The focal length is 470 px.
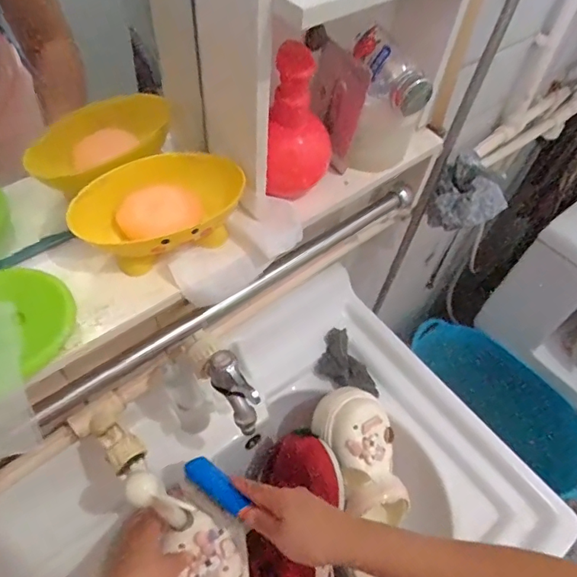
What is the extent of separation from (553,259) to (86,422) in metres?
0.990

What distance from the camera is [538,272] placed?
108.8 cm

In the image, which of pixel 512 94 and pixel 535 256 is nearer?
pixel 512 94

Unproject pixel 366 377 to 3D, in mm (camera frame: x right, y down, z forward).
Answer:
(113, 128, 677)

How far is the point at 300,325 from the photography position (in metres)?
0.716

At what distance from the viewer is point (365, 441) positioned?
59.1cm

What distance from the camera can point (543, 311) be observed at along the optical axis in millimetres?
1136

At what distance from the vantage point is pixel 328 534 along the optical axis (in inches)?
16.90

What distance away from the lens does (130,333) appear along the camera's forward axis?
0.537 metres

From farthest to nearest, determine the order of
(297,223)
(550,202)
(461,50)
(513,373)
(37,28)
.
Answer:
(513,373), (550,202), (37,28), (461,50), (297,223)

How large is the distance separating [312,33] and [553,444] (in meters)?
1.294

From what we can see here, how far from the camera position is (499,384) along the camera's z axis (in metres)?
1.314

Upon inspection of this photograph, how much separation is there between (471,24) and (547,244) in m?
0.645

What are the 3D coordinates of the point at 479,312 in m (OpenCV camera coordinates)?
(0.517, 0.065, 1.267)

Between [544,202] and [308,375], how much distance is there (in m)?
0.766

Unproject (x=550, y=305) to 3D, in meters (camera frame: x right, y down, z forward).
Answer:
(0.623, 0.040, 1.115)

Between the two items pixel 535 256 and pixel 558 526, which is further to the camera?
pixel 535 256

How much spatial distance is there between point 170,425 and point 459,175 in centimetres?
50.4

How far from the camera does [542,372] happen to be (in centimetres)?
120.1

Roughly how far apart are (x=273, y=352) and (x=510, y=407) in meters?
0.928

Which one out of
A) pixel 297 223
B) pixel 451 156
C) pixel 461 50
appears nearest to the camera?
pixel 297 223

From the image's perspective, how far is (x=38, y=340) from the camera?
0.303 m

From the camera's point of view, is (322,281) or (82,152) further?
(322,281)
